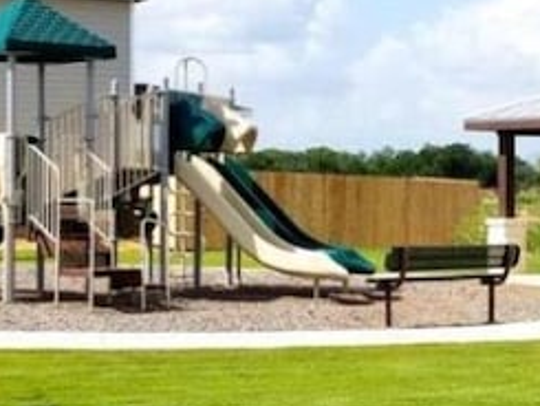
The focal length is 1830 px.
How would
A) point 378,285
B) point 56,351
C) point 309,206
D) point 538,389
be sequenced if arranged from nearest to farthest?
point 538,389 < point 56,351 < point 378,285 < point 309,206

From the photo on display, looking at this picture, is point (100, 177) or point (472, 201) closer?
point (100, 177)

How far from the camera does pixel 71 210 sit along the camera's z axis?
21725 mm

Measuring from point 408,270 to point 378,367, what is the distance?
446 cm

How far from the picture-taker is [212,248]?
37.2 metres

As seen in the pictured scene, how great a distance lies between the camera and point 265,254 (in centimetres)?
2108

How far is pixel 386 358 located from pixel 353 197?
25.1m

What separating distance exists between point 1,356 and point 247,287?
25.7ft

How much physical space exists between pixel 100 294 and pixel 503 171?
10.4m

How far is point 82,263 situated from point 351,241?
64.1 feet

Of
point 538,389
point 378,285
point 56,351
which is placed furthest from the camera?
point 378,285

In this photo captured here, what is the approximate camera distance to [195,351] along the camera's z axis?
15.8 meters

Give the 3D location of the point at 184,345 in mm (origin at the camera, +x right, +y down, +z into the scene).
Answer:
(-757, 1258, 16347)

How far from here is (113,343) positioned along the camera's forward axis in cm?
1659

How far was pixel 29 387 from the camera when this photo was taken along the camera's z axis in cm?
1340

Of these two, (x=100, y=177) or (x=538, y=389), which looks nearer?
(x=538, y=389)

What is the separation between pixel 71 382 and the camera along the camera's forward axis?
13676 mm

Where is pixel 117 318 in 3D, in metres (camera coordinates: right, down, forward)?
(-1.55, 1.18, 18.95)

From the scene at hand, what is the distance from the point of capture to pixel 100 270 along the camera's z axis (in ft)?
66.1

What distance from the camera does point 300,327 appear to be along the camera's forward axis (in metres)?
18.3

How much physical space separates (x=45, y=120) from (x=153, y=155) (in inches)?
123

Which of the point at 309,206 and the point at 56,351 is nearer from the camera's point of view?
the point at 56,351

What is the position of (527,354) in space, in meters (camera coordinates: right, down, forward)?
(2.18, 1.28, 15.45)
